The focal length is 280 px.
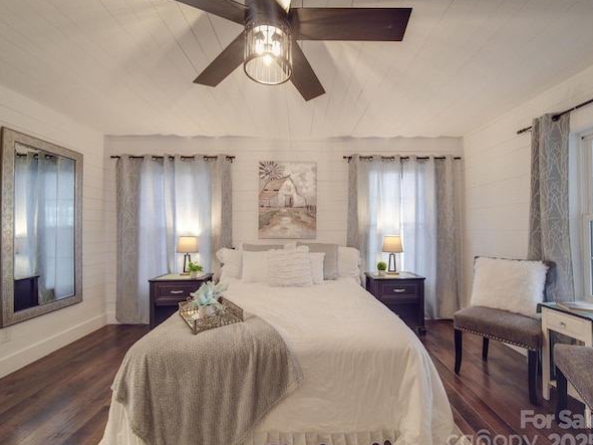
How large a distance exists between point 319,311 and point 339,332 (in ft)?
1.22

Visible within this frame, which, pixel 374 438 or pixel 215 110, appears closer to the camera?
pixel 374 438

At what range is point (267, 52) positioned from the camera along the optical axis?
1334 mm

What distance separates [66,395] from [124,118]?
2665 mm

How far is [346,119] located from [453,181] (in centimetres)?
170

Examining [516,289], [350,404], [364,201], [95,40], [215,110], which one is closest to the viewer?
[350,404]

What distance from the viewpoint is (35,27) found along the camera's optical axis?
1.78 meters

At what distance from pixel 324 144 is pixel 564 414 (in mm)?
3374

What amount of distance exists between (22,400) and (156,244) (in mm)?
1905

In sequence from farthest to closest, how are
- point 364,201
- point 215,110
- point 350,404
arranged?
1. point 364,201
2. point 215,110
3. point 350,404

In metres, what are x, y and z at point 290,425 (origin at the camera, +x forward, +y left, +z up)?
(1.48, 0.03, -1.10)

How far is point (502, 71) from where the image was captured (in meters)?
2.16

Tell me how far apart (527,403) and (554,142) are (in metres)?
2.10

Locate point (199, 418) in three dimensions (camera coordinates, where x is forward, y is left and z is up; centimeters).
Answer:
(141, 50, -100)

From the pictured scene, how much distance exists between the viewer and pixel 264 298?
2285mm

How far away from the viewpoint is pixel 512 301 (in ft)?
7.57

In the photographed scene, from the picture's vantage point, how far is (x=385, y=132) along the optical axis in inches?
138

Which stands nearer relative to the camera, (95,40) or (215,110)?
(95,40)

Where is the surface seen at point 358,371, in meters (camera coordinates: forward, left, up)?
(1.46, -0.34, -0.80)

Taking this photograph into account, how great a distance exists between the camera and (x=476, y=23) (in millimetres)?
1664

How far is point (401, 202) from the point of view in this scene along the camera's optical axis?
3.68 meters

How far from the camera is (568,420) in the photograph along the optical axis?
5.73 feet

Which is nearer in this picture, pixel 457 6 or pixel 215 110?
pixel 457 6
